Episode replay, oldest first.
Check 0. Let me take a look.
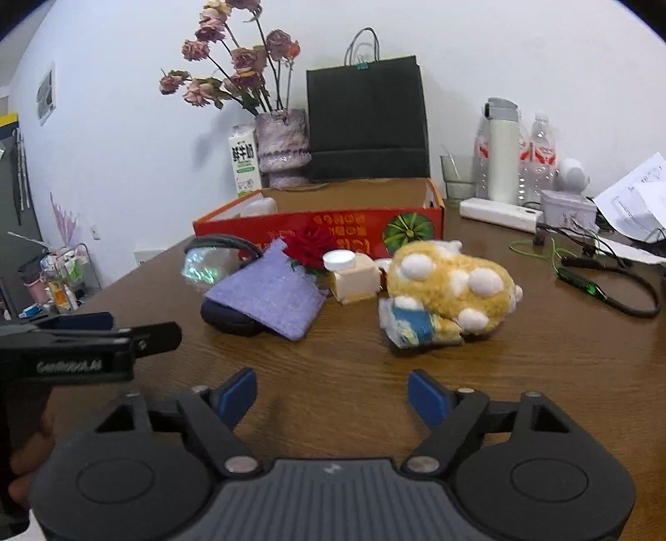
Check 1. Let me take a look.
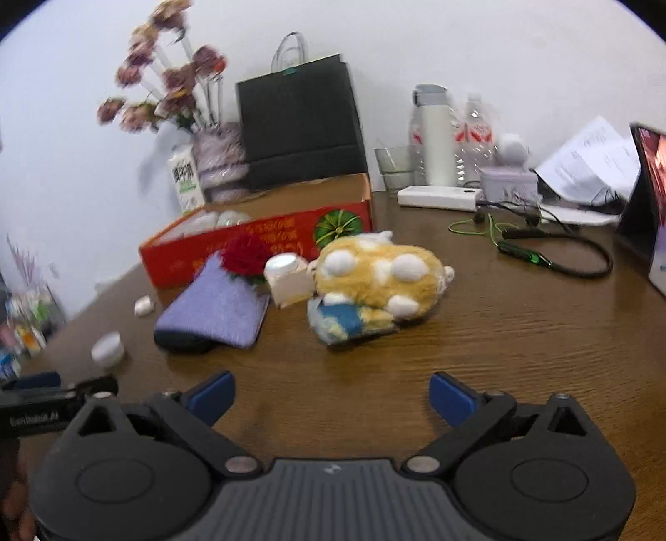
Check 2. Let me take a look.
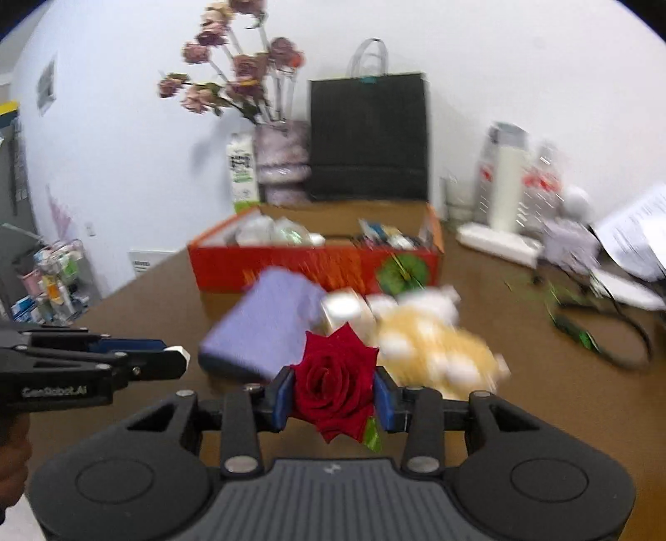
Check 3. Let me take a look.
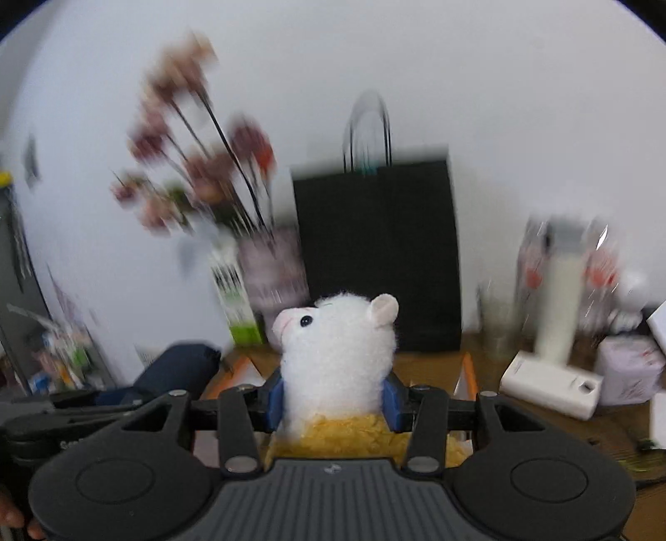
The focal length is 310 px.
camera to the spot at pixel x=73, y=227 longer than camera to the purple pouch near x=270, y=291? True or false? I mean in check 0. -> true
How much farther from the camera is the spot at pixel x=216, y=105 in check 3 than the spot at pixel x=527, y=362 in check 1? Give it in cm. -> 35.3
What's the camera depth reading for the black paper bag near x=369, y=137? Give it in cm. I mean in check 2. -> 55.6
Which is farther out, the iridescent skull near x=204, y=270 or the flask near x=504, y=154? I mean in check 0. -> flask
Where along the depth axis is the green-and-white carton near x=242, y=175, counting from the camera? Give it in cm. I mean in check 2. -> 69.9
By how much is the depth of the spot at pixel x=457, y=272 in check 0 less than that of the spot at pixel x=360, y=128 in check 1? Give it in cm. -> 39.0
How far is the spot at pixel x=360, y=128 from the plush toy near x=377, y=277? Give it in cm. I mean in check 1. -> 52.0
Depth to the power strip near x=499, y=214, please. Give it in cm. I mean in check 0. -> 45.7
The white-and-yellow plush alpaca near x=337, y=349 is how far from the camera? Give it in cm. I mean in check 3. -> 12.0
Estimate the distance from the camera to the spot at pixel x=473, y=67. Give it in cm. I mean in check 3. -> 35.3
